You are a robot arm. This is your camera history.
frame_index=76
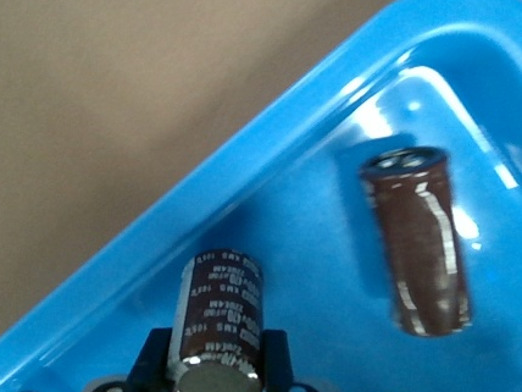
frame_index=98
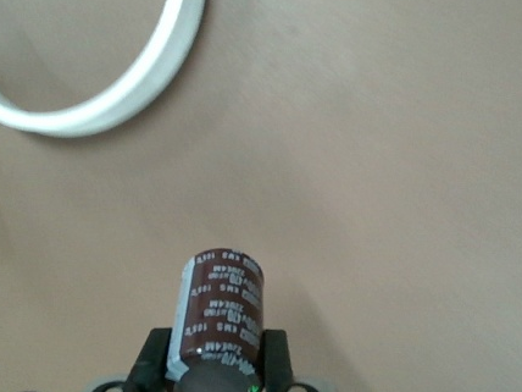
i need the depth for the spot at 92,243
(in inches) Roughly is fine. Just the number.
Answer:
10
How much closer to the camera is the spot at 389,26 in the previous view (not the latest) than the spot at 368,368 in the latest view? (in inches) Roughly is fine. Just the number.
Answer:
4
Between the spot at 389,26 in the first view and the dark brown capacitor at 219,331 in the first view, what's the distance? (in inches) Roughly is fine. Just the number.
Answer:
4
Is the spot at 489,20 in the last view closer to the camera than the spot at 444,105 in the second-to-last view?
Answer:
no
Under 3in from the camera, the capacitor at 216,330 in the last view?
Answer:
no
